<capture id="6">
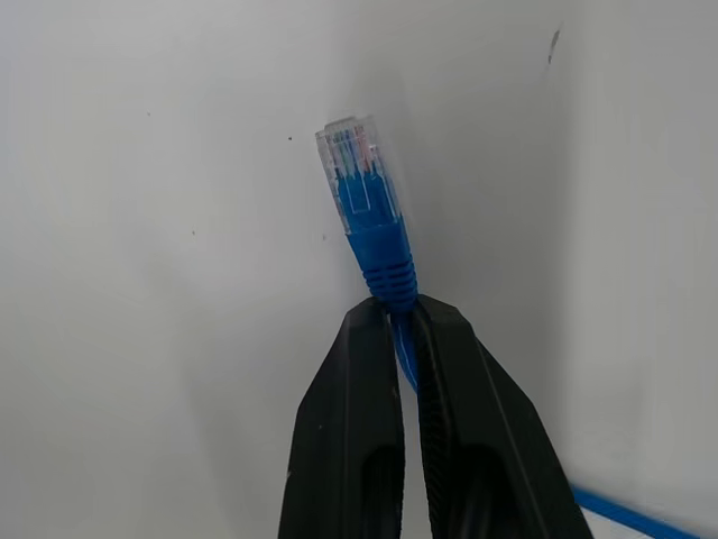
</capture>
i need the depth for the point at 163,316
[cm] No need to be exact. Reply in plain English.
Estimated at 10 centimetres.
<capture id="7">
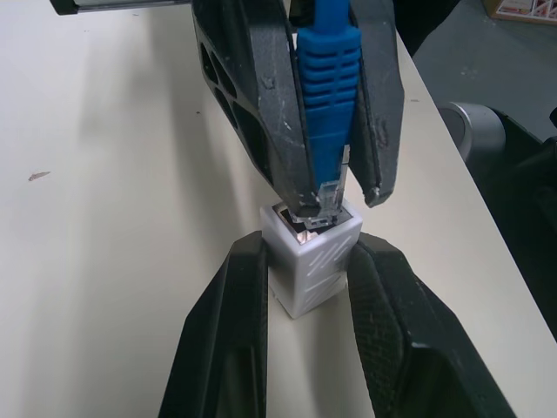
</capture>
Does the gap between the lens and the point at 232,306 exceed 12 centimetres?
Nope.
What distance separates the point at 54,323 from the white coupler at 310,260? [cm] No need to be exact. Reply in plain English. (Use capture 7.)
Roughly 7 centimetres.
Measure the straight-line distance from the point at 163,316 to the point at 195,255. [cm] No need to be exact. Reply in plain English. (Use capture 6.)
Roughly 2 centimetres in a straight line.
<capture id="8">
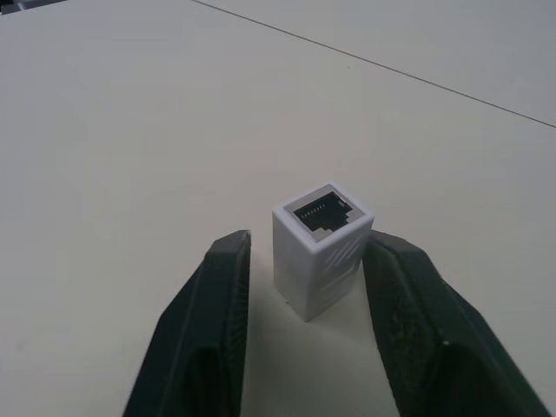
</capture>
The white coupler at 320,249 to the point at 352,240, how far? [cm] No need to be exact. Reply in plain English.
Best guess: 1 centimetre.
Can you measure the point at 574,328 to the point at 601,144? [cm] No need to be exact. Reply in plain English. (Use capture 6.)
4 centimetres
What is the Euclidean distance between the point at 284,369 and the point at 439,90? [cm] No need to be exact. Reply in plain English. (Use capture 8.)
Straight line: 18 centimetres.
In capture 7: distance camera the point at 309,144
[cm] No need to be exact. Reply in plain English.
Roughly 6 centimetres.
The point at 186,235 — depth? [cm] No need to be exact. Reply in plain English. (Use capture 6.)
Estimated at 10 centimetres.
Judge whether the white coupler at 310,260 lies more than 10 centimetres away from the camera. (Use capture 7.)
Nope.
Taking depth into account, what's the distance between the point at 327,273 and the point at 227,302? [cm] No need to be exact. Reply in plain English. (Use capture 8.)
They're about 3 centimetres apart.
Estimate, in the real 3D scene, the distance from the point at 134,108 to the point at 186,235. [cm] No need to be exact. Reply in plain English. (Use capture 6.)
Just about 3 centimetres.
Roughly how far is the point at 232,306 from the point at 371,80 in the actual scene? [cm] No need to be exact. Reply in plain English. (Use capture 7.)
They're about 5 centimetres apart.
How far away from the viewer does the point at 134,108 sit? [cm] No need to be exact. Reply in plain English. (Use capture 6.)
The camera is 9 centimetres from the point at 134,108.
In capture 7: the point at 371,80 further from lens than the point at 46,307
Nope.
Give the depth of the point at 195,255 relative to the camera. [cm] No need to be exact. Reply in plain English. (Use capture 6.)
I'd say 10 centimetres.
